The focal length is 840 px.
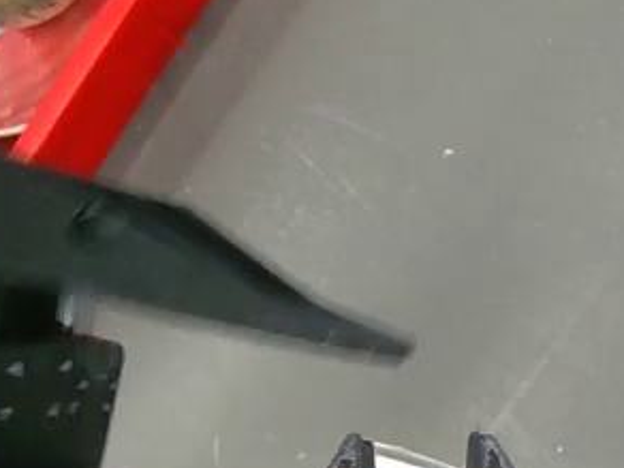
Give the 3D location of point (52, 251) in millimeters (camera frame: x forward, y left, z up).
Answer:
(169, 48, -4)

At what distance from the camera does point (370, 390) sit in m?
0.451

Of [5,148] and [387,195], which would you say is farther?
[5,148]

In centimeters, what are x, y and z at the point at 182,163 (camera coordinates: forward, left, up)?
(51.1, 7.2, 3.9)

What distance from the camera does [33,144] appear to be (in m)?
0.452

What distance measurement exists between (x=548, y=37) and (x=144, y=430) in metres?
0.315

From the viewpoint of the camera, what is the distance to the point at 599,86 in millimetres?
433

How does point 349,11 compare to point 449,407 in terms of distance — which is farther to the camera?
point 349,11

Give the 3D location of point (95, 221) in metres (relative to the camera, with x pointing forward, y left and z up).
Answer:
(0.174, 0.042, 0.002)

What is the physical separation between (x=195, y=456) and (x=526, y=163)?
24.7cm

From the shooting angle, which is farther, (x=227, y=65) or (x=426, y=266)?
(x=227, y=65)

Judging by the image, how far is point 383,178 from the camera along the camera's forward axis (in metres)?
0.467

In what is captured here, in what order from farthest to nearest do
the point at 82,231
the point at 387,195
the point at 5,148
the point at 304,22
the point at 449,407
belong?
1. the point at 5,148
2. the point at 304,22
3. the point at 387,195
4. the point at 449,407
5. the point at 82,231

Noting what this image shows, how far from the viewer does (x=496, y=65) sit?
454 mm

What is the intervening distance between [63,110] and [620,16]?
0.288m

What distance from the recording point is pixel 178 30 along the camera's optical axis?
512 mm

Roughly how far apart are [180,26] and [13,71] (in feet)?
0.347

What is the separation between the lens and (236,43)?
51.0cm

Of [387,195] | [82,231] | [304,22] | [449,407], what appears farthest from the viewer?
[304,22]

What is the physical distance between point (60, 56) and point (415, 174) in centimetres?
21.9

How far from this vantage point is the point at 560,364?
418mm

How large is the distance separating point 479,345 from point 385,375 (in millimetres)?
54

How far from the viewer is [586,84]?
17.14 inches
